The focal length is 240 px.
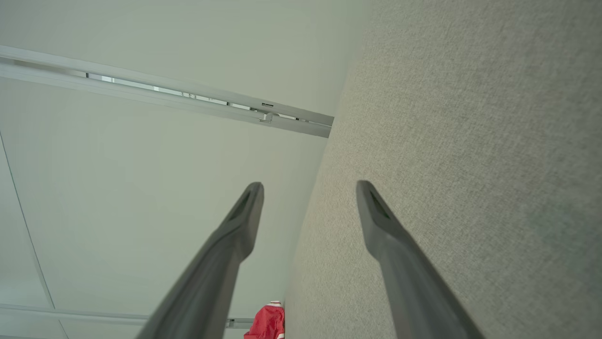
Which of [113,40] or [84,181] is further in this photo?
[84,181]

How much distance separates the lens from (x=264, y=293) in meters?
1.07

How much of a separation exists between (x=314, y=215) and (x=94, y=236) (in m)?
0.90

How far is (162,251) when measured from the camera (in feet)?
2.97

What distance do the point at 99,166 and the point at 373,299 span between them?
0.90m

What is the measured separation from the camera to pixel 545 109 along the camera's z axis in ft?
0.39

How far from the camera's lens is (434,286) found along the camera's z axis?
0.06 m

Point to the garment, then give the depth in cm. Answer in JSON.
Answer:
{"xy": [268, 325], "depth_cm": 55.0}

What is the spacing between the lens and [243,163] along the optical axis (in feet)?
2.62

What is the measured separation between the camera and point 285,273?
102.7 centimetres

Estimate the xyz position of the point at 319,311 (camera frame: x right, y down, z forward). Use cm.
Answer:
(2.7, 20.6, 34.0)

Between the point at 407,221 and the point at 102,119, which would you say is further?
the point at 102,119

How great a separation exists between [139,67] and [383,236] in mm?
812

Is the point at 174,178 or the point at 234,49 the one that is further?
the point at 174,178

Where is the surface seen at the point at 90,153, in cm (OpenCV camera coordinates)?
(-66.6, -4.9, 72.3)

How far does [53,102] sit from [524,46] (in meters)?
1.00

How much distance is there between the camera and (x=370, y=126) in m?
0.29

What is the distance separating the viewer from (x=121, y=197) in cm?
79.7
